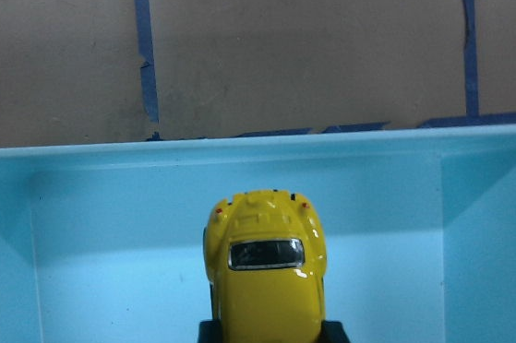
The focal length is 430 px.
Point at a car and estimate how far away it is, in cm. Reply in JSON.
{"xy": [265, 240], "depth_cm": 15.1}
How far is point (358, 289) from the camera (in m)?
0.323
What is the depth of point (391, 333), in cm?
32.7
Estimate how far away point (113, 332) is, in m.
0.310
